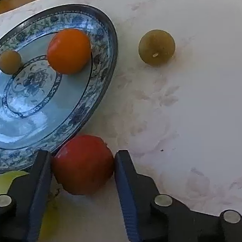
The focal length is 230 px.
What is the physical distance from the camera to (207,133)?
0.406ft

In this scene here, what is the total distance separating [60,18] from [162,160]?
0.562 feet

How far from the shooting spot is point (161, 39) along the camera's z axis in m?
0.142

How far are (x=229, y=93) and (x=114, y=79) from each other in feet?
0.266

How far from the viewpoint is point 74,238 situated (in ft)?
0.399

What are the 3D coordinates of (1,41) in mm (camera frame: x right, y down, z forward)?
(-133, -89, 226)

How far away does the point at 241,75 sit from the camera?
0.425 feet

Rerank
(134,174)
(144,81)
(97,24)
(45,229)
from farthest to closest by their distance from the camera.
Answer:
(97,24) → (144,81) → (45,229) → (134,174)

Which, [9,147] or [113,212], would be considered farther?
[9,147]

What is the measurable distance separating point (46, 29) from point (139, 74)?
0.404 ft

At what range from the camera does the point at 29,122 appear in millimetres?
171

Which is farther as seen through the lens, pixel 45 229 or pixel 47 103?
pixel 47 103

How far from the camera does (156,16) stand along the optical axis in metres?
0.181

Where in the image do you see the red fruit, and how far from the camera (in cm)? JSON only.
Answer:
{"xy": [83, 164], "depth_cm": 11.0}

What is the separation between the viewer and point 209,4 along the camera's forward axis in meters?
0.164

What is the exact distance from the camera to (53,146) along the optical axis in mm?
142

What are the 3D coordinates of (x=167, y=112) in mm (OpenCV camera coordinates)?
(28, -5, 139)

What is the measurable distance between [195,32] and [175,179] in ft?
0.349
